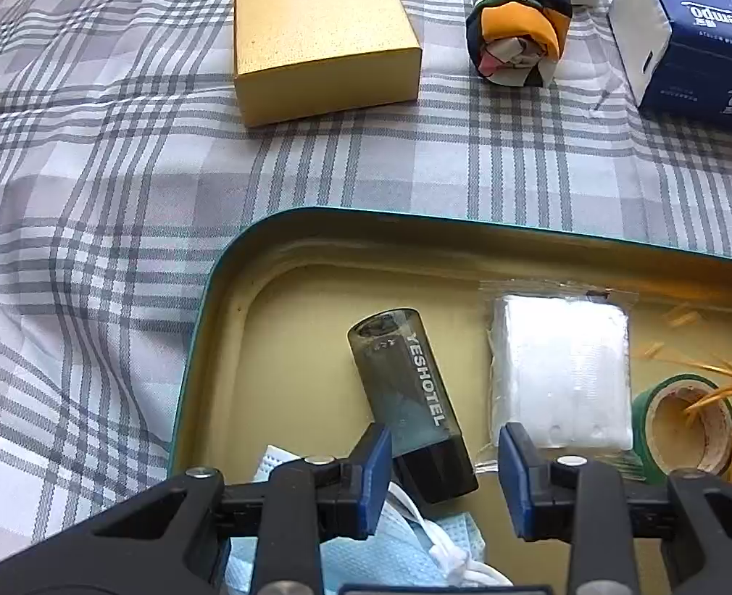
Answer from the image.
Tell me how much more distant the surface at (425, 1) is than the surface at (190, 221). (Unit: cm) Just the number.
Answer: 6.5
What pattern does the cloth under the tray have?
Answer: A plaid check pattern
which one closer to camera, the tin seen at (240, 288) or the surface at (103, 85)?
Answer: tin seen at (240, 288)
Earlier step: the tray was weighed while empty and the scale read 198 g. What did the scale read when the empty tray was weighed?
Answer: The scale read 198 g.
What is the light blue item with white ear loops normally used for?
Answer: It is a face mask, worn over the nose and mouth to help block germs and dust.
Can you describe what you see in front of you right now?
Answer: A gold-coloured tray on a cloth-covered surface holds a dark translucent container, a clear plastic packet, a roll of tape and a blue face mask, with a gold box and other items behind it.
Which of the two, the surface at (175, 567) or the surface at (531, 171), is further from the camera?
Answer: surface at (531, 171)
